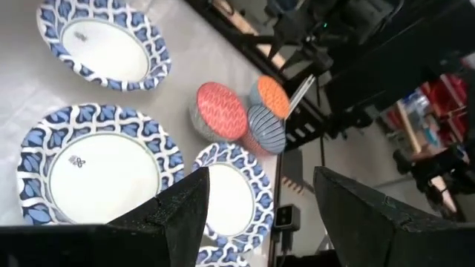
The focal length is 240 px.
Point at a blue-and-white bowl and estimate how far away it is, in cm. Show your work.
Location: (101, 36)
Edges: (48, 45), (165, 45)
Span in pixels = 165 - 48 = 117 px
True span: about 17.7 cm
Depth = focal length * true span / span in pixels = 240 * 17.7 / 117 = 36.3 cm
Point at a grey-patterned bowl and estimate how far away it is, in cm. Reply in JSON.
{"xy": [217, 107], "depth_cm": 44.4}
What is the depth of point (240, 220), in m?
0.437
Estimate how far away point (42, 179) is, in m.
0.252
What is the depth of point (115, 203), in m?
0.311
